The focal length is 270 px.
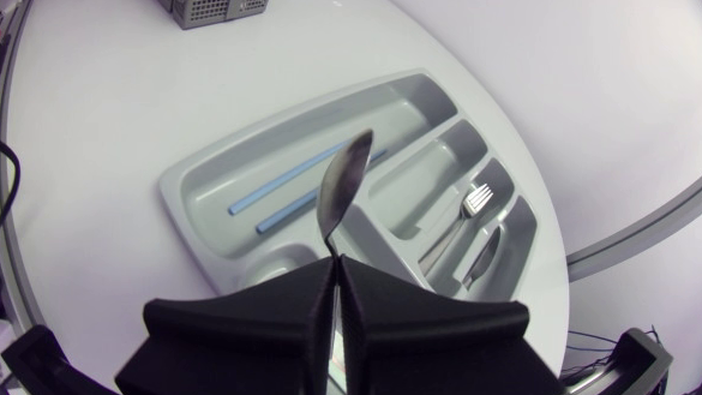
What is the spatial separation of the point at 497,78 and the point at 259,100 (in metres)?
0.625

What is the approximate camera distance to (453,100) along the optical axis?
0.341 m

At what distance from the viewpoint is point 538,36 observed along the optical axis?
0.464 meters

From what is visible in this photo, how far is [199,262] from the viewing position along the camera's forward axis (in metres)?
0.152

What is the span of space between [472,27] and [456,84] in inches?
8.68

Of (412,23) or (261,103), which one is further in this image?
(412,23)

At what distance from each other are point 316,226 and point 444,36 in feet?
2.279

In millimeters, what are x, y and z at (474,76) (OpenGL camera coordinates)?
(340, 326, -636)

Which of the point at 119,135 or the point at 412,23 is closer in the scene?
the point at 119,135

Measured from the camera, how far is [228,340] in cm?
3.7

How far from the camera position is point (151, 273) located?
6.13 inches

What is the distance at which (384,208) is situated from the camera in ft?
0.912

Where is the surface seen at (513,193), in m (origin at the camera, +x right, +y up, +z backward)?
(0.215, 0.003, -0.317)

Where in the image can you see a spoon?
(346,183)

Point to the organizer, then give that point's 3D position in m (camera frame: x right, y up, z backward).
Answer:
(197,186), at (-0.119, 0.008, -0.188)

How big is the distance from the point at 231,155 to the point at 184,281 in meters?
0.103

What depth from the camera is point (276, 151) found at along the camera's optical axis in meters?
0.242

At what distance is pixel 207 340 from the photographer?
3.7 cm

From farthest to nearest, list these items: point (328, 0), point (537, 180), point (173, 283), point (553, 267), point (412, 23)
point (412, 23), point (537, 180), point (328, 0), point (553, 267), point (173, 283)
